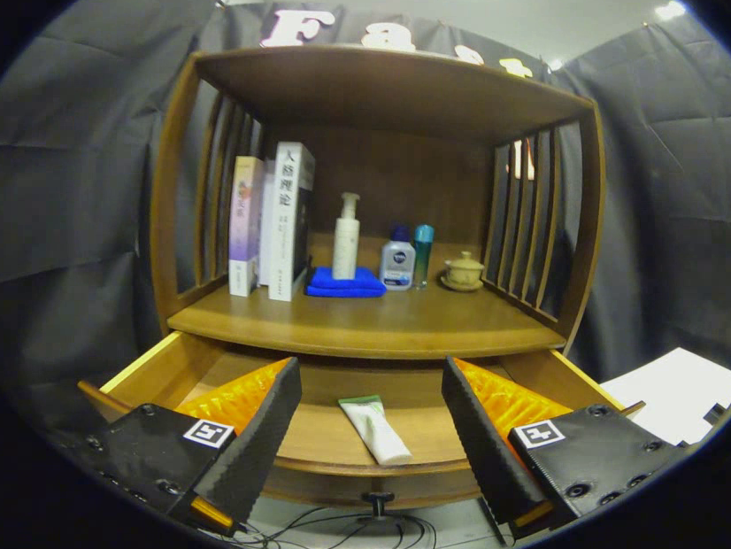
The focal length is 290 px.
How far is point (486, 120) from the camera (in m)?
0.45
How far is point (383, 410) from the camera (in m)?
0.32
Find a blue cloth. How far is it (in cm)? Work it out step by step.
Location: (357, 288)
Edge pixels: (310, 281), (382, 283)
Size in the image = √((382 - 310)² + (283 - 281)²) = 72 px
Actual size ≈ 12.2 cm
Depth = focal length × actual size / size in the image = 290 × 12.2 / 72 = 49.1 cm
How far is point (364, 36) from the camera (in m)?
0.92
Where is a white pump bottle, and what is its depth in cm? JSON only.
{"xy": [346, 242], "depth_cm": 53.3}
